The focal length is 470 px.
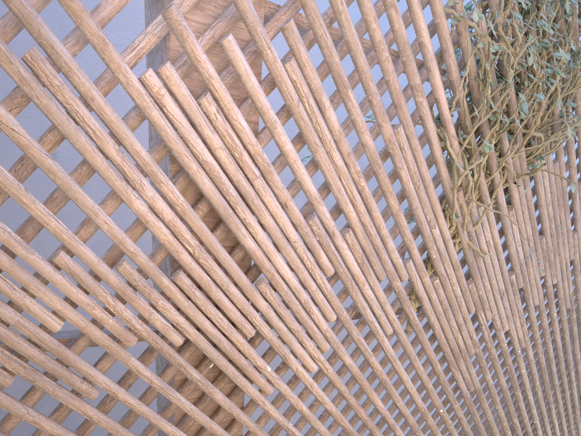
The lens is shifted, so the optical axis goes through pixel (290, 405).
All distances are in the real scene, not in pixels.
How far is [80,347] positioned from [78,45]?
607 millimetres

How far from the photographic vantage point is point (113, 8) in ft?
3.01

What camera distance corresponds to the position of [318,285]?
144cm

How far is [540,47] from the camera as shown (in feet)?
5.18

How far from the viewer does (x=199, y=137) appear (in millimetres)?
1053

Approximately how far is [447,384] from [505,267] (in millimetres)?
551

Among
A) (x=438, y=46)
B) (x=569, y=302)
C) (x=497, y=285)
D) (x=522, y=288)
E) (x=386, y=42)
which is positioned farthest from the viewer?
(x=438, y=46)

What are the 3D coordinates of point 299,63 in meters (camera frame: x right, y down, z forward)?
(0.02, -0.83, 1.14)

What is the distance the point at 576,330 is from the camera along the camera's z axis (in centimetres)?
271

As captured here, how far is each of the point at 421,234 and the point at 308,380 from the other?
66cm

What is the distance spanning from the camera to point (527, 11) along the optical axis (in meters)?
1.57

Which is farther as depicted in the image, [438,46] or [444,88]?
[438,46]

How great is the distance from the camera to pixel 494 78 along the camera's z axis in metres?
1.53

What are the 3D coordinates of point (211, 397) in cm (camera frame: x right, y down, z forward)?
(-23, -3, 134)

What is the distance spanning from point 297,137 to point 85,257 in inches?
26.3

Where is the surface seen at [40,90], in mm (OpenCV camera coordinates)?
(-456, -575, 852)

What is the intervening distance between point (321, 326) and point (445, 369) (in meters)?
0.92

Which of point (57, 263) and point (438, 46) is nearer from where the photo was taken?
point (57, 263)

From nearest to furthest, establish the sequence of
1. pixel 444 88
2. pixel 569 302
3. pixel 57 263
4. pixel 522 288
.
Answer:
pixel 57 263
pixel 444 88
pixel 522 288
pixel 569 302

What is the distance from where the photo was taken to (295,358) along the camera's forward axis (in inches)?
58.3

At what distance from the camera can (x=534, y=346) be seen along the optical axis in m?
2.61

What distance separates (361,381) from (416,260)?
18.4 inches

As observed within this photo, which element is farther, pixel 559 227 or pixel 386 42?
pixel 559 227
